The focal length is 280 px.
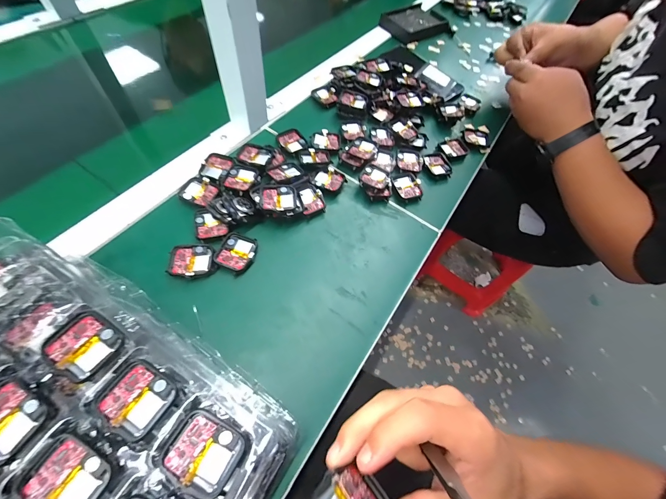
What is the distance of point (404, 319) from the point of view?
1.076 meters

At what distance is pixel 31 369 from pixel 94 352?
34 mm

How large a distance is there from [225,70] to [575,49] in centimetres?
54.0

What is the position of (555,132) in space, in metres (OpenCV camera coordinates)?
(0.326, -0.172, 0.413)

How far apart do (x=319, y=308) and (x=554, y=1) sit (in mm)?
1279

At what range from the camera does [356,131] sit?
436 millimetres

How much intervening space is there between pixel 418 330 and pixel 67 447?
1033 millimetres

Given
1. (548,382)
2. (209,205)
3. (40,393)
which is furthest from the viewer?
(548,382)

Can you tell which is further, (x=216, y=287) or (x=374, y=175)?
(x=374, y=175)

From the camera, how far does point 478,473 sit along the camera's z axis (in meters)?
0.167

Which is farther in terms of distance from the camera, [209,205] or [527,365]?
[527,365]

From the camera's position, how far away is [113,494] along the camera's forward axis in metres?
0.163

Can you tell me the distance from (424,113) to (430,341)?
0.837 metres

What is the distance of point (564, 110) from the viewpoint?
1.314 feet

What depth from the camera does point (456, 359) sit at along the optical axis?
1031mm

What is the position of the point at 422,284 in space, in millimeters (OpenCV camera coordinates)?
(373, 146, 1177)

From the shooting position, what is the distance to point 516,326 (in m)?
1.147

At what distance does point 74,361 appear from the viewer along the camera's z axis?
7.49 inches

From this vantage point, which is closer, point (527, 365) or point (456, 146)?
point (456, 146)

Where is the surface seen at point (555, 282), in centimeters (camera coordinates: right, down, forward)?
(100.0, 14.9, 126.9)

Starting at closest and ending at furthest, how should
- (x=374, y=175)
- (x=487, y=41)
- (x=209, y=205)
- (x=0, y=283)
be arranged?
(x=0, y=283) < (x=209, y=205) < (x=374, y=175) < (x=487, y=41)

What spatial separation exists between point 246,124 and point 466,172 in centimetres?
33.4

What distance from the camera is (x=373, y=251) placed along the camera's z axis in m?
0.344
